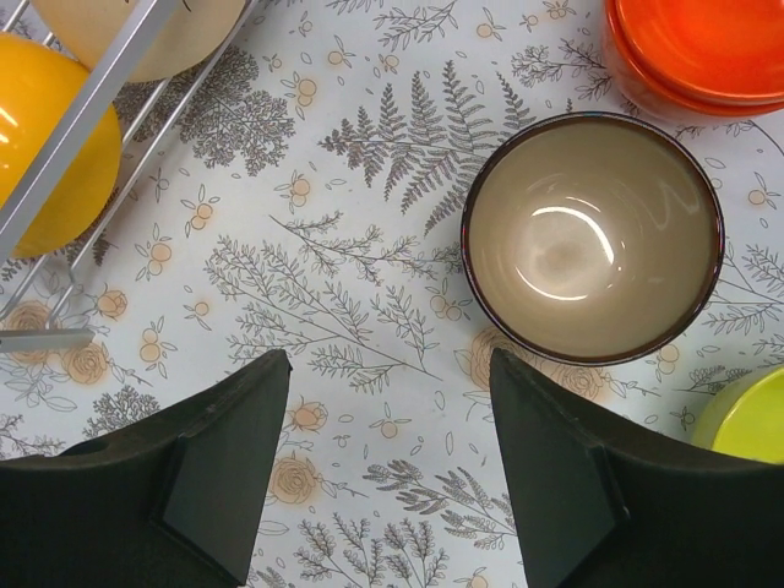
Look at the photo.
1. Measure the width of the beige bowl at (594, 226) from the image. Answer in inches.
4.4
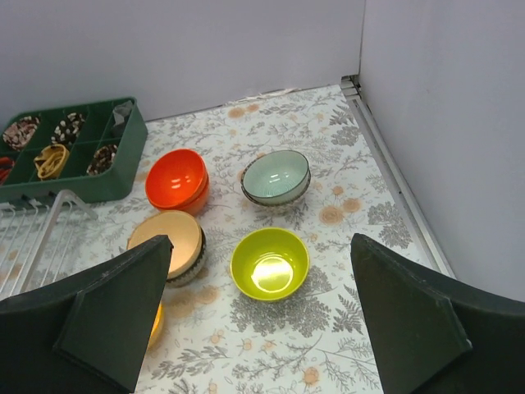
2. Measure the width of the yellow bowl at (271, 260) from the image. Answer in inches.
4.4
